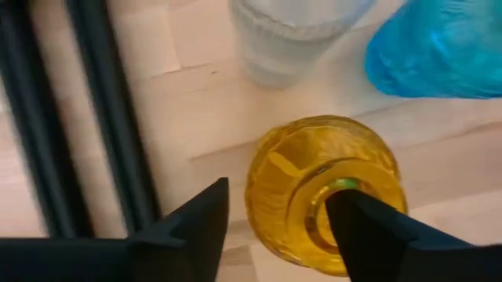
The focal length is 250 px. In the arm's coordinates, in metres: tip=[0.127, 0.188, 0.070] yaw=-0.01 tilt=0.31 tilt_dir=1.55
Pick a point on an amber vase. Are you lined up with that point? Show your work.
Amber vase: at (325, 192)
Spot straight below the gripper: (276, 187)
Offset right in the picture ≈ 0.018 m
Offset up in the picture ≈ 0.001 m
Picture right, in the arm's axes = (cos(yaw), sin(yaw)) = (cos(-0.01), sin(-0.01)) = (1.000, -0.010)
Picture up, in the arm's axes = (-sin(yaw), cos(yaw)) = (0.010, 1.000)
Move = offset right × picture right + offset up × picture up = 0.018 × (1.000, -0.010) + 0.001 × (0.010, 1.000) = (0.018, 0.001) m
New position = tip + move = (0.127, 0.188) + (0.018, 0.001) = (0.145, 0.189) m
Length of the move = √(0.018² + 0.001²) = 0.018 m
Lined up (within 0.02 m)? 0.018 < 0.02, so yes
